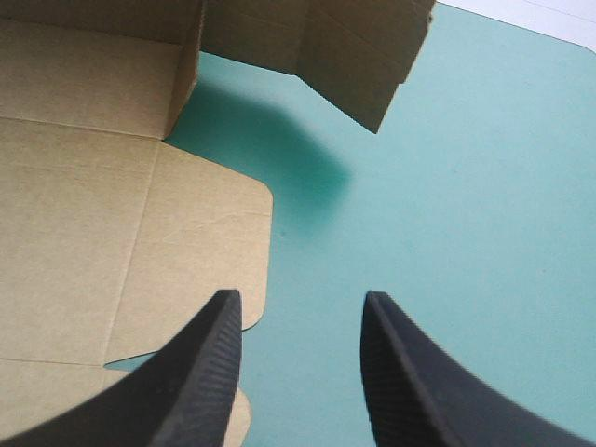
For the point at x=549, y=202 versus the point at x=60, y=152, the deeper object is the point at x=549, y=202.
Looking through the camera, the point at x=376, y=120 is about 391 mm away.
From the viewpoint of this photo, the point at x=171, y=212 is 357 mm away.
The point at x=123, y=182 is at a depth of 363 mm.
